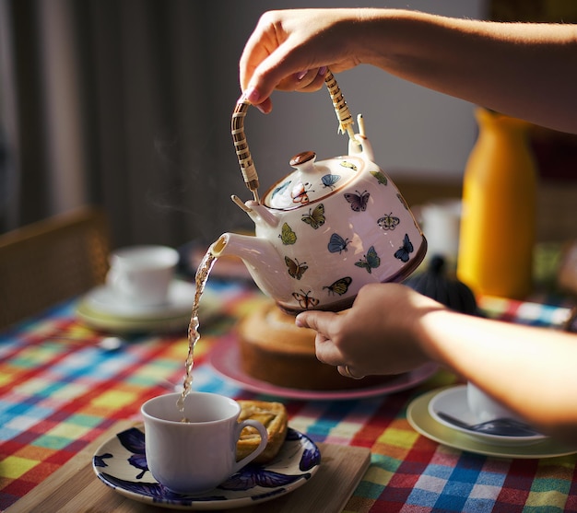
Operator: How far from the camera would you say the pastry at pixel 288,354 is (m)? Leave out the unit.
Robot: 1.30
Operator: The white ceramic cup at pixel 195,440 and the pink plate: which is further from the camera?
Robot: pink plate
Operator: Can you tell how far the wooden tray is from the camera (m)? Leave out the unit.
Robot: 1.08
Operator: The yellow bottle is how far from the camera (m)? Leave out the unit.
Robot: 1.62
